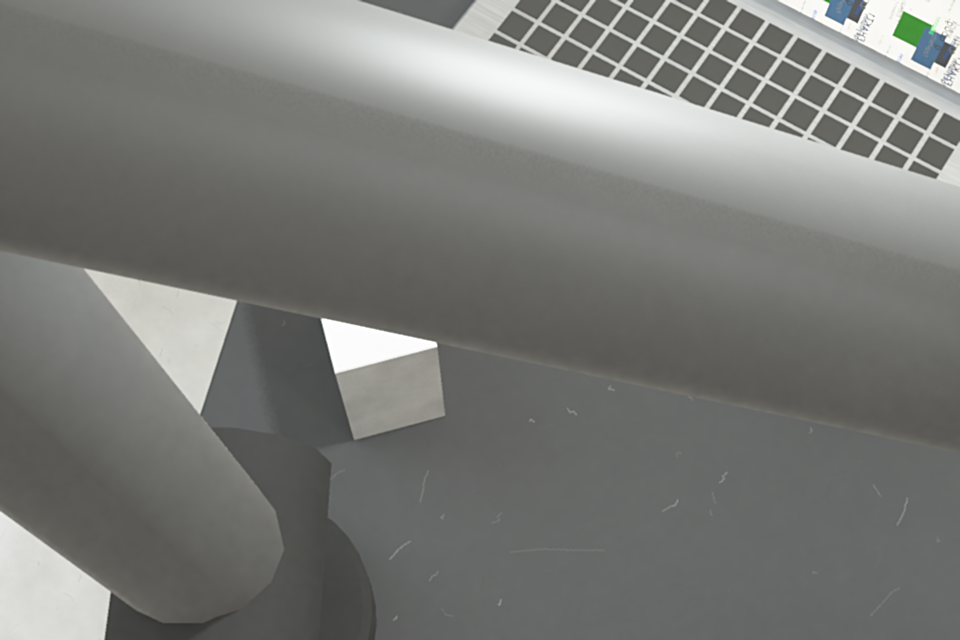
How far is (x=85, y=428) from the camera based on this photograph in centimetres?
42.2

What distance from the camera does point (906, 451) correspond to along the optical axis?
0.779 meters

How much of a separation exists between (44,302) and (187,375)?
129.4cm

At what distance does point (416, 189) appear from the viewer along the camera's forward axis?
297mm

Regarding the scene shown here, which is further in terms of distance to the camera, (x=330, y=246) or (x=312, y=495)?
(x=312, y=495)

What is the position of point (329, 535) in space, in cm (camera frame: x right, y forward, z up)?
(-7.4, 73.0, -10.6)

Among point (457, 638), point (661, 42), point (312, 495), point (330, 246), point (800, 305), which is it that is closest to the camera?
point (330, 246)

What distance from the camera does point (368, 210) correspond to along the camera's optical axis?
295 mm

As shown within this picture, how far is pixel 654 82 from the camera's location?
0.861 m

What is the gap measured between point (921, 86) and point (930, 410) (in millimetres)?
531

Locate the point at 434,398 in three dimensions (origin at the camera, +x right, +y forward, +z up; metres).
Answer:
(-0.024, 0.764, -0.041)

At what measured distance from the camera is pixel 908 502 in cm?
76.7

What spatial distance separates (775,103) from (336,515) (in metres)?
0.344

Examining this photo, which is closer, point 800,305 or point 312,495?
point 800,305

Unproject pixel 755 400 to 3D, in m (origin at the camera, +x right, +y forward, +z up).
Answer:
(0.068, 0.363, -0.020)

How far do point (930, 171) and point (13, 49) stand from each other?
66.2cm

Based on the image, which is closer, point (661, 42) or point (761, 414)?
point (761, 414)

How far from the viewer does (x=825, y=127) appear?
0.846 m

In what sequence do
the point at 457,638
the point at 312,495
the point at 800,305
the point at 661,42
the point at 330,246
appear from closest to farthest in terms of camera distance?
the point at 330,246 < the point at 800,305 < the point at 312,495 < the point at 457,638 < the point at 661,42

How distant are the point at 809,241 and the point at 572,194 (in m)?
0.062

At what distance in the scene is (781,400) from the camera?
0.360 metres

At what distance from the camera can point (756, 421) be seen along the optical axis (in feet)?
2.582

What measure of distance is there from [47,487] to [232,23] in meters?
0.201
